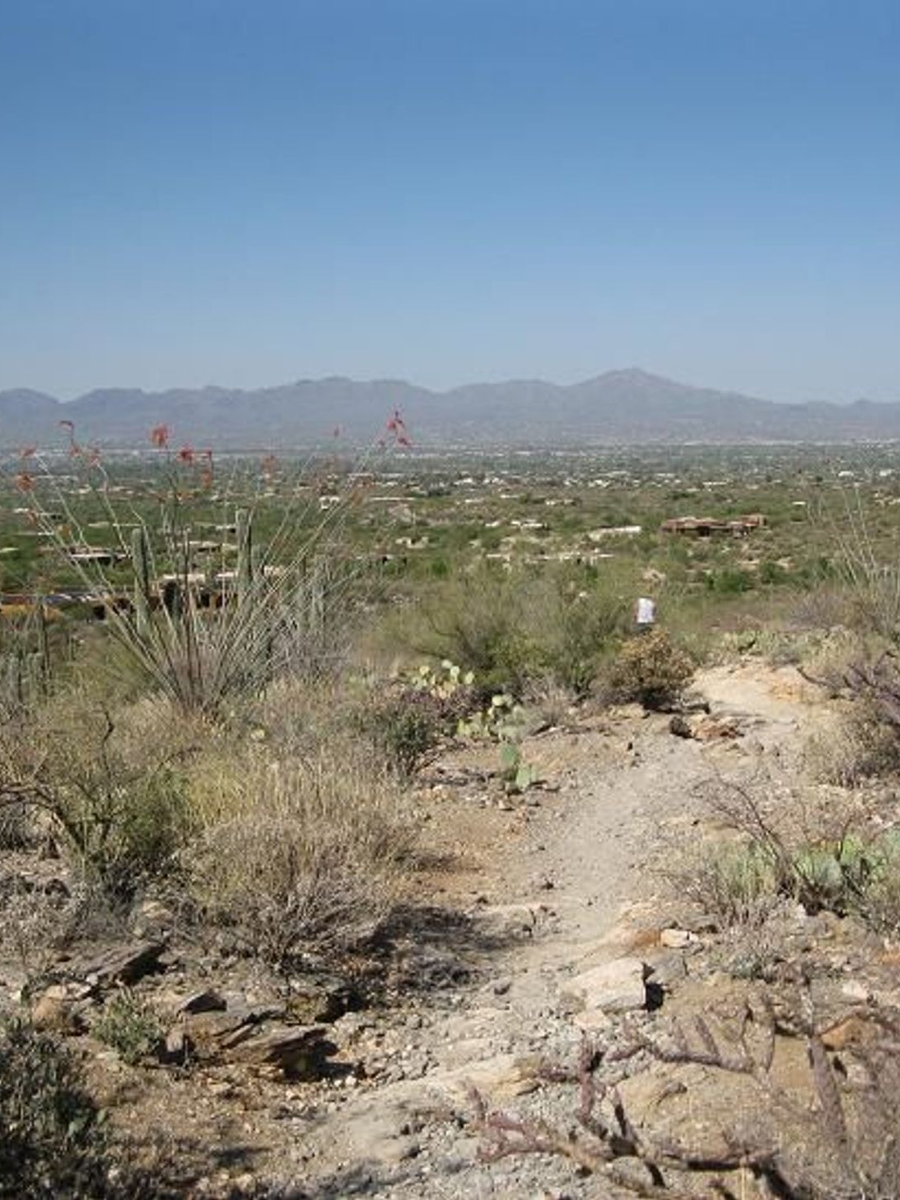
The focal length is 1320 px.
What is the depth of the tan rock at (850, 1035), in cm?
402.3
